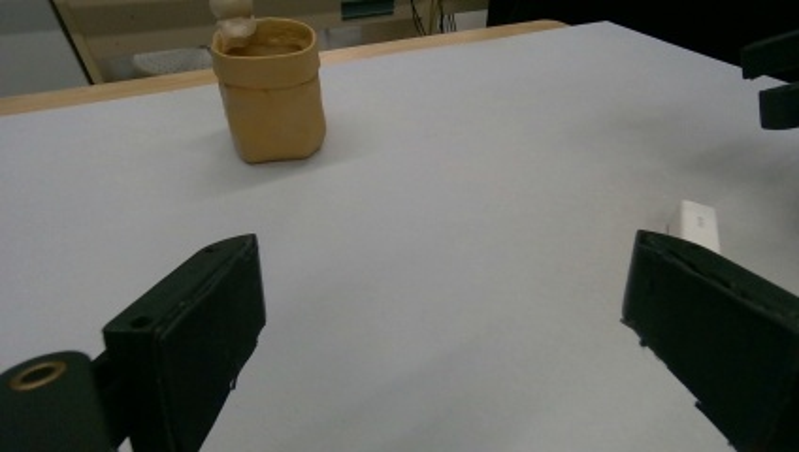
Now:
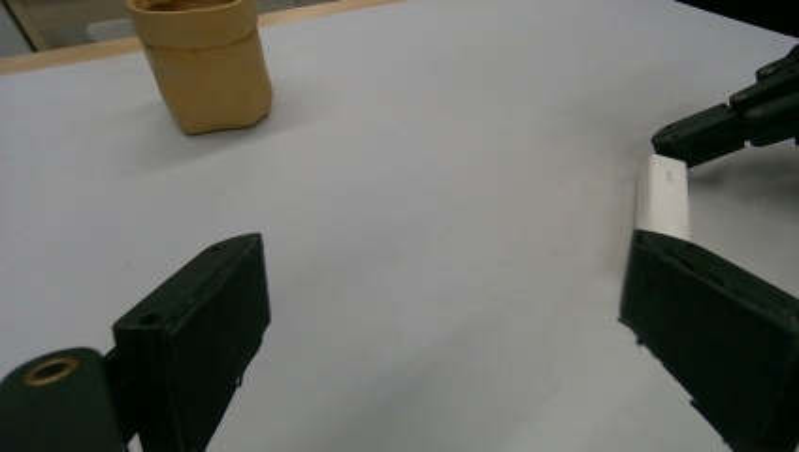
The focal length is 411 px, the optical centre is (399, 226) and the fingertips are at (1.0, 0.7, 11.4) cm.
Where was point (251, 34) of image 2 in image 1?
[315, 77]
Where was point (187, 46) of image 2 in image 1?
[259, 86]
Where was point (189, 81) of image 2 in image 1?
[257, 117]
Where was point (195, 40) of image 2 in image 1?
[266, 81]
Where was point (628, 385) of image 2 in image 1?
[644, 399]
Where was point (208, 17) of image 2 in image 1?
[280, 62]
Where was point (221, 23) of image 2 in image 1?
[291, 67]
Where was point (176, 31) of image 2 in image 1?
[251, 73]
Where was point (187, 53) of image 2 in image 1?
[258, 92]
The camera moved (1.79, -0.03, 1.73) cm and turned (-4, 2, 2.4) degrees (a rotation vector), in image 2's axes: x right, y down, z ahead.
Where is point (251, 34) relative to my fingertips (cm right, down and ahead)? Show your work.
Match in image 1: (315, 77)
Lens distortion: small
Corrected for the turn = (315, 77) rotated by (4, -2, -2.4) degrees = (290, 46)
Shift in x = 290 − 251 = 39 px
Pixels from centre = 290 − 399 = -109 px
Depth = (focal length × move right − pixels from centre × move ahead) ÷ shift = (411 × 1.79 − (-109) × 1.73) ÷ 39 = (735.69 − (-188.57)) ÷ 39 = 924.26 ÷ 39 = 23.7 cm
Right of the camera = (x − centre x) × depth ÷ focal length = (251 − 399) × 23.7 ÷ 411 = -8.5 cm
Down from the camera = (y − centre y) × depth ÷ focal length = (34 − 226) × 23.7 ÷ 411 = -11.1 cm
Offset = (right, down, depth) − fingertips = (-8.5, -11.1, 23.7) − (1.0, 0.7, 11.4) = (-9.5, -11.8, 12.3) cm
Between the fingers? no
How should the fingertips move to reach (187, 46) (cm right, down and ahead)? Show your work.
Match in image 1: (259, 86)
Lens distortion: small
Corrected for the turn = (259, 86) rotated by (4, -2, -2.4) degrees = (232, 58)
Shift in x = 232 − 187 = 45 px
Pixels from centre = 232 − 399 = -167 px
Depth = (focal length × move right − pixels from centre × move ahead) ÷ shift = (411 × 1.79 − (-167) × 1.73) ÷ 45 = (735.69 − (-288.91)) ÷ 45 = 1024.6 ÷ 45 = 22.8 cm
Right of the camera ≈ -12.0 cm
Down from the camera ≈ -10.1 cm
Offset = (right, down, depth) − fingertips = (-12.0, -10.1, 22.8) − (1.0, 0.7, 11.4) = (-13.0, -10.8, 11.4) cm
Between the fingers? no
